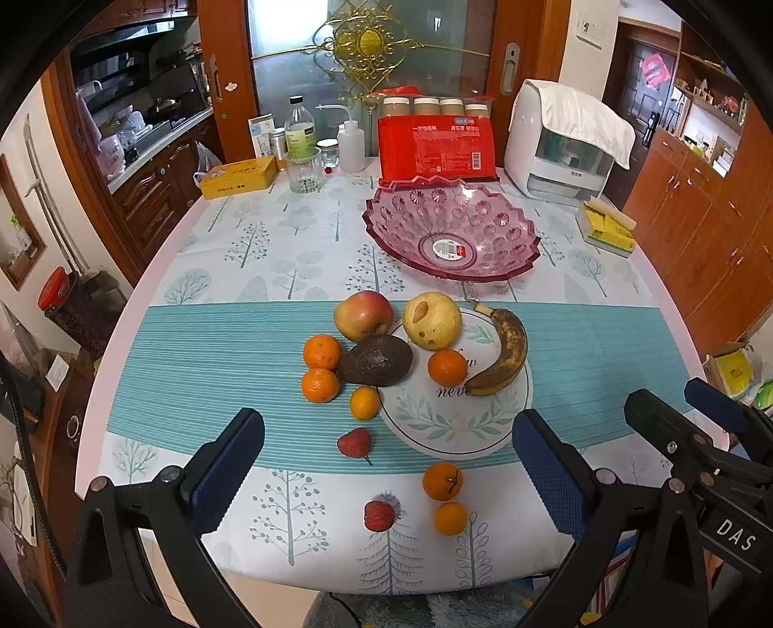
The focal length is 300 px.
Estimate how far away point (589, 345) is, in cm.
37.6
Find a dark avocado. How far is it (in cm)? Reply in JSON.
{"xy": [379, 361], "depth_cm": 31.2}
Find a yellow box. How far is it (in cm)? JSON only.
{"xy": [248, 175], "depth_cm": 57.4}
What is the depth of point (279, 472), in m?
0.277
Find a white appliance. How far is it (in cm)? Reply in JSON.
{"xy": [565, 166], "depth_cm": 51.1}
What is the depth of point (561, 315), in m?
0.407
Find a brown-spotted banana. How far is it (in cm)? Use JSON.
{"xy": [508, 325], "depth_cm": 36.2}
